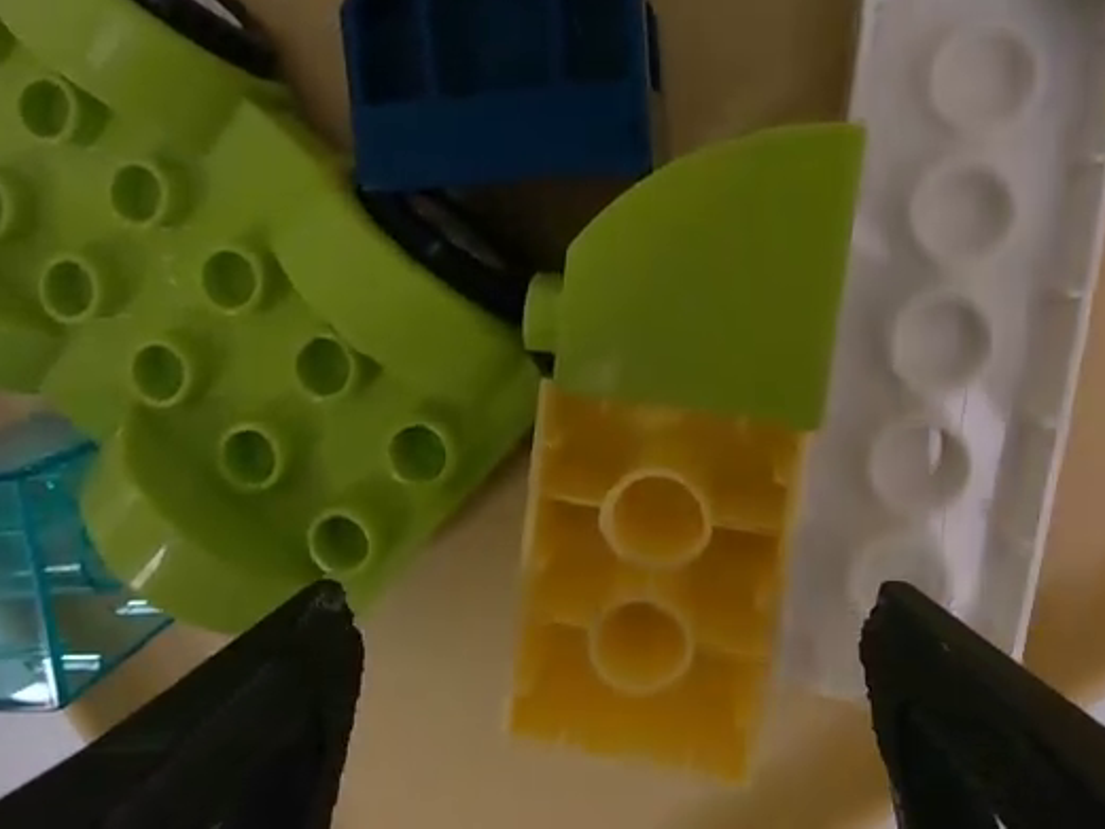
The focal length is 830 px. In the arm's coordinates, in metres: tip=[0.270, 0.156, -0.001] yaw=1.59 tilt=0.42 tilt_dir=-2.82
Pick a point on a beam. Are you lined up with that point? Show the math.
Beam: at (946, 344)
Going straight down, the gripper lands at: (634, 543)
Gap right in the image: about 0.042 m
Gap up in the image: about 0.032 m
Image right, in the arm's axes = (cos(yaw), sin(yaw)) = (cos(1.59), sin(1.59)) = (-0.019, 1.000)
Image up, in the arm's axes = (-sin(yaw), cos(yaw)) = (-1.000, -0.019)
Move = gap right * image right + gap up * image up = 0.042 * (-0.019, 1.000) + 0.032 * (-1.000, -0.019) = (-0.033, 0.041) m
New position = tip + move = (0.270, 0.156) + (-0.033, 0.041) = (0.237, 0.197) m
Distance to move = sqrt((-0.033)^2 + 0.041^2) = 0.053 m
Lined up (within 0.02 m)? 0.053 >= 0.02, so no
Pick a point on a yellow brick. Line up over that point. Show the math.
Yellow brick: at (639, 713)
Going straight down, the gripper lands at: (634, 543)
Gap right in the image: about 0.004 m
Gap up in the image: about -0.011 m
Image right, in the arm's axes = (cos(yaw), sin(yaw)) = (cos(1.59), sin(1.59)) = (-0.019, 1.000)
Image up, in the arm's axes = (-sin(yaw), cos(yaw)) = (-1.000, -0.019)
Move = gap right * image right + gap up * image up = 0.004 * (-0.019, 1.000) + (-0.011) * (-1.000, -0.019) = (0.011, 0.004) m
New position = tip + move = (0.270, 0.156) + (0.011, 0.004) = (0.281, 0.160) m
Distance to move = sqrt(0.011^2 + 0.004^2) = 0.012 m
Lined up before the move (within 0.02 m)? 0.012 < 0.02, so yes
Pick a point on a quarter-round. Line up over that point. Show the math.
Quarter-round: at (724, 266)
Going straight down, the gripper lands at: (634, 543)
Gap right in the image: about 0.013 m
Gap up in the image: about 0.042 m
Image right, in the arm's axes = (cos(yaw), sin(yaw)) = (cos(1.59), sin(1.59)) = (-0.019, 1.000)
Image up, in the arm's axes = (-sin(yaw), cos(yaw)) = (-1.000, -0.019)
Move = gap right * image right + gap up * image up = 0.013 * (-0.019, 1.000) + 0.042 * (-1.000, -0.019) = (-0.042, 0.012) m
New position = tip + move = (0.270, 0.156) + (-0.042, 0.012) = (0.228, 0.168) m
Distance to move = sqrt((-0.042)^2 + 0.012^2) = 0.044 m
Lined up before the move (within 0.02 m)? 0.044 >= 0.02, so no
